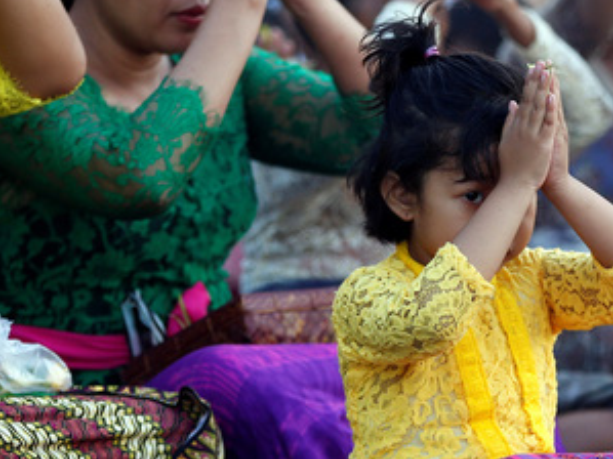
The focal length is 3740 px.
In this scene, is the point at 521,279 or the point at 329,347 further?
the point at 329,347

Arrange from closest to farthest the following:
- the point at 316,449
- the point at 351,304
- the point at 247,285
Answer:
1. the point at 351,304
2. the point at 316,449
3. the point at 247,285

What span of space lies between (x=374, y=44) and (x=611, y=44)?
503 centimetres

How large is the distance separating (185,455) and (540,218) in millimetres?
4411

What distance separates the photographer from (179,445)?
760 cm

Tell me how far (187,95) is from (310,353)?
2.40 feet

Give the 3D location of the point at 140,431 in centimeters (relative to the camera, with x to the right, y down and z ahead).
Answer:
(-32, 40, 734)

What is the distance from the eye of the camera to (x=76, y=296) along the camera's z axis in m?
8.42

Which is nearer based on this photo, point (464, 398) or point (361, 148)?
point (464, 398)

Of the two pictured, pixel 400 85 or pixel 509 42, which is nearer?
pixel 400 85

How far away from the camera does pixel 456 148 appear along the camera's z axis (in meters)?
6.79

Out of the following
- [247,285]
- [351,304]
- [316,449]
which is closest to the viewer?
[351,304]

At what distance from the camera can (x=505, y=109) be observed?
6757 millimetres

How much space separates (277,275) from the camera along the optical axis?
1016cm

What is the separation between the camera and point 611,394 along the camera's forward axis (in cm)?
1012

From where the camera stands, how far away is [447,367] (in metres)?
6.88

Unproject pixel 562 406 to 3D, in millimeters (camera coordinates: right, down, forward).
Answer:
(699, 484, 10202)

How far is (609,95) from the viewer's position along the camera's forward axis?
12005 mm

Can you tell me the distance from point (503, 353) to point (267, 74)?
7.31 feet

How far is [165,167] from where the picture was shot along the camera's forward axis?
7920 millimetres

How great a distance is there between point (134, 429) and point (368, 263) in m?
2.99

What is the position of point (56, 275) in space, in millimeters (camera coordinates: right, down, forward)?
(-559, 103, 8391)

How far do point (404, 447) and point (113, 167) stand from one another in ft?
4.08
